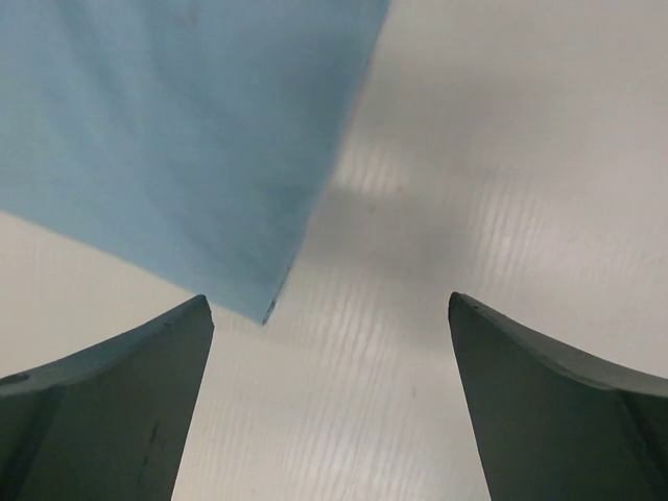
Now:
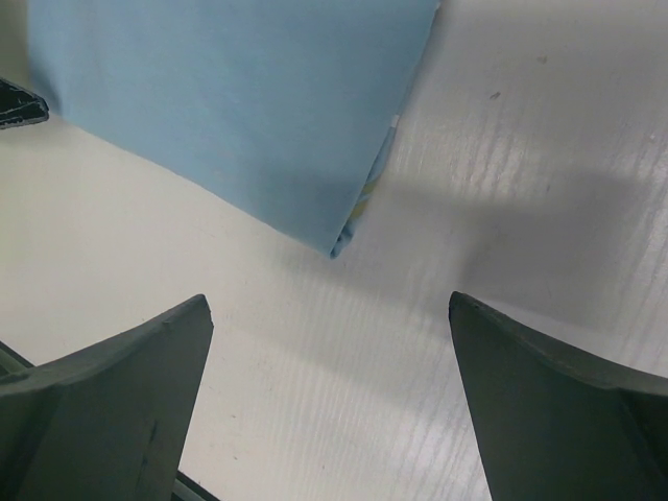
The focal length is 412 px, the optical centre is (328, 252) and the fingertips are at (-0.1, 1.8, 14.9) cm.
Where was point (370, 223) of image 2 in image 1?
[288, 294]
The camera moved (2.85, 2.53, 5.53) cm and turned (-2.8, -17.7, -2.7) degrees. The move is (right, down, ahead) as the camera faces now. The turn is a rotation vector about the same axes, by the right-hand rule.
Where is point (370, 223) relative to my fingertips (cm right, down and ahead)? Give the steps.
Same point in image 1: (288, 294)
Lens distortion: small
Without the rotation = (288, 294) rotated by (2.8, 17.7, 2.7) degrees = (415, 275)
Parallax in y = 275 - 223 = 52 px
Pixels from centre = 275 - 252 = 23 px
Depth = (focal length × move down - pixels from centre × move ahead) / parallax = (412 × 2.53 - 23 × 5.53) / 52 = (1042.36 - 127.19) / 52 = 915.17 / 52 = 17.6 cm
Right of the camera = (x - centre x) × depth / focal length = (370 - 328) × 17.6 / 412 = 1.8 cm
Down from the camera = (y - centre y) × depth / focal length = (223 - 252) × 17.6 / 412 = -1.2 cm
From the fingertips = (right, down, depth) - fingertips = (1.8, -1.2, 17.6) - (-0.1, 1.8, 14.9) = (1.9, -3.0, 2.7) cm
Would the fingertips close on that exact spot? no
